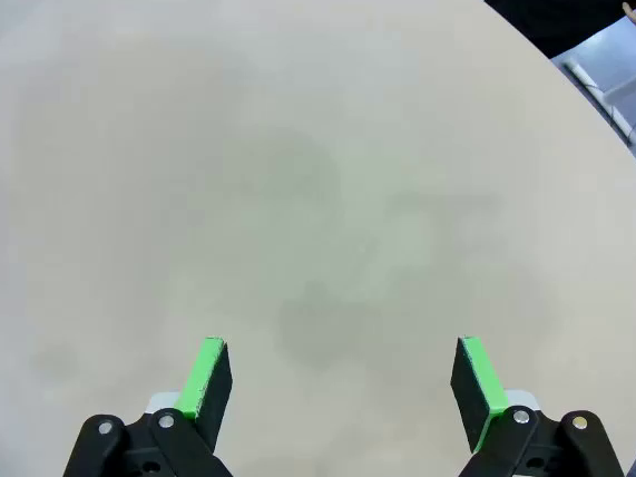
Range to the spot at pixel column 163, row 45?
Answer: approx. 26.6 cm
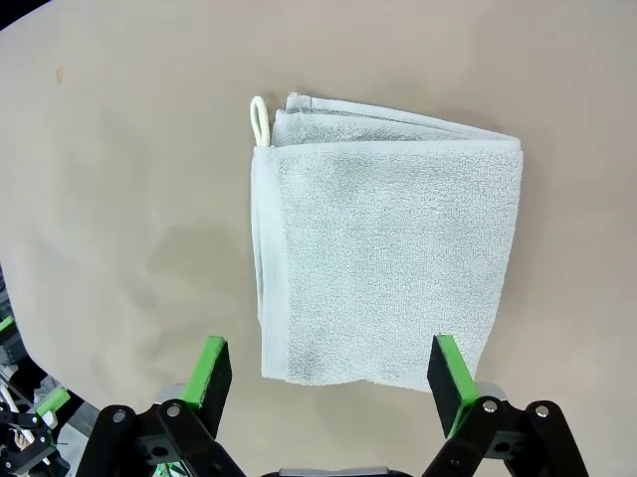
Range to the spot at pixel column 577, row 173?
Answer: approx. 19.2 cm
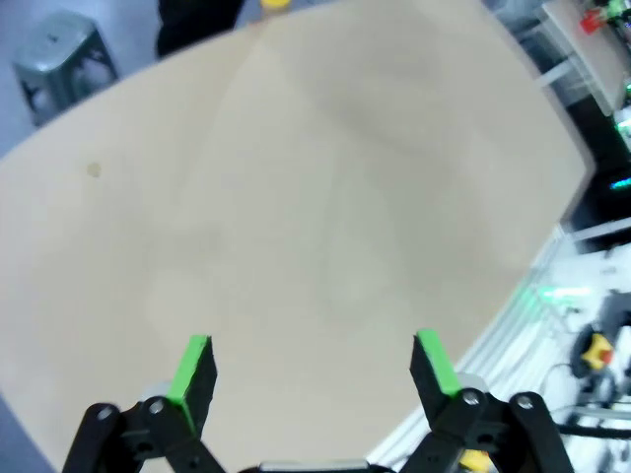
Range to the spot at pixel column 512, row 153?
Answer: approx. 60.9 cm
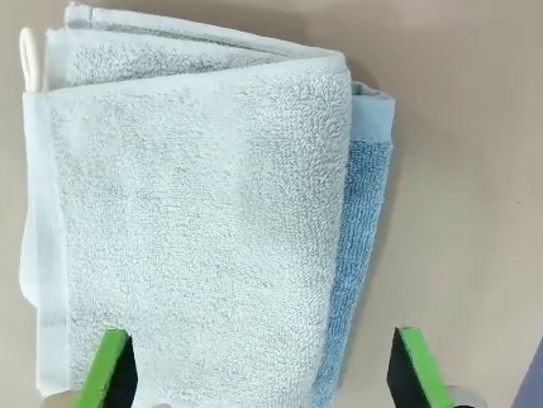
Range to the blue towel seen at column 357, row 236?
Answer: approx. 20.4 cm
